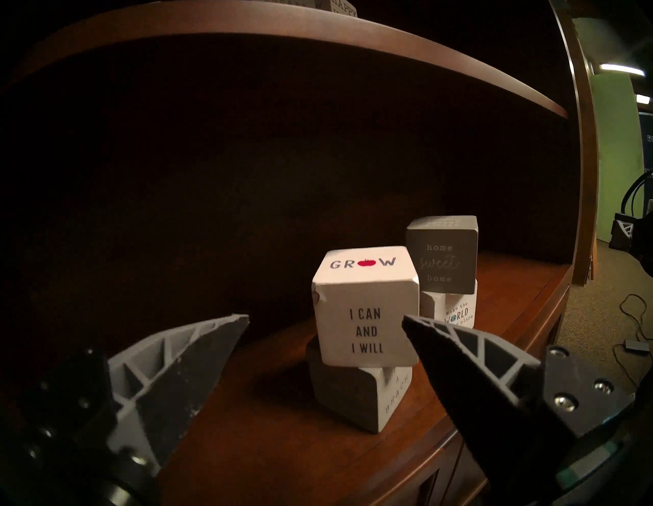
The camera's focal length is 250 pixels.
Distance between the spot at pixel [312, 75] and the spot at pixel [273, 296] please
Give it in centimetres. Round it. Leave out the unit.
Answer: 34
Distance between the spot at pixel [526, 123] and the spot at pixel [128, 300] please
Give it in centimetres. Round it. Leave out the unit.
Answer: 74
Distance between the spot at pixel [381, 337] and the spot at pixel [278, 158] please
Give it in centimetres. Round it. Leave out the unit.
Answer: 31
